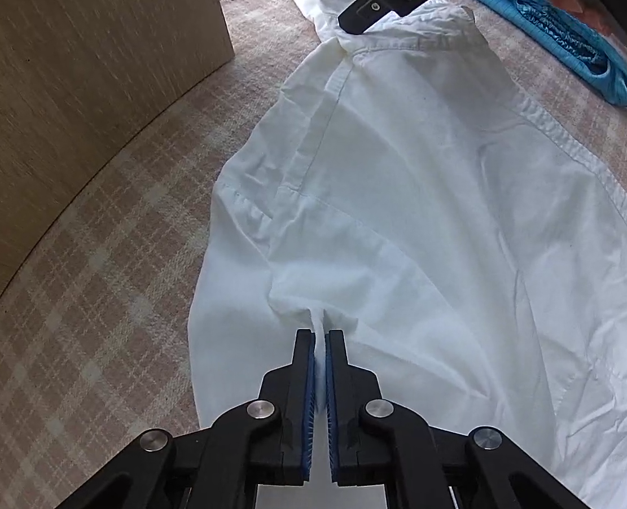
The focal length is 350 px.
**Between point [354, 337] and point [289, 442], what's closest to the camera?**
point [289, 442]

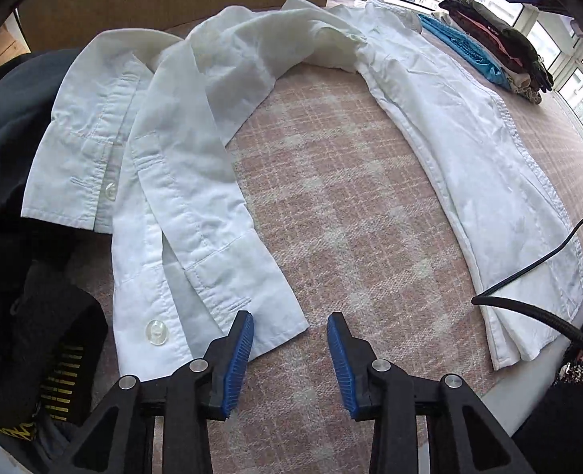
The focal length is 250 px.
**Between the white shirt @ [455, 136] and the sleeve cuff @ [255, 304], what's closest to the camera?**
sleeve cuff

